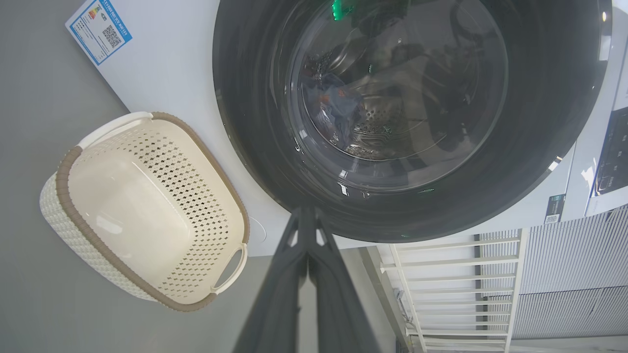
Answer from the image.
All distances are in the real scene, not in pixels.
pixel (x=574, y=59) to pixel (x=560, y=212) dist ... 26 centimetres
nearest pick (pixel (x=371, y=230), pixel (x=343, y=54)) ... pixel (x=343, y=54)
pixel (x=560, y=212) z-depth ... 37 centimetres
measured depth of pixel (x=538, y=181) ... 31 centimetres
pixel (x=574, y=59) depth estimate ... 24 centimetres
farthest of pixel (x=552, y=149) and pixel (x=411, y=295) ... pixel (x=411, y=295)
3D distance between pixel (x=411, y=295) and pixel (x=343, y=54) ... 174 centimetres
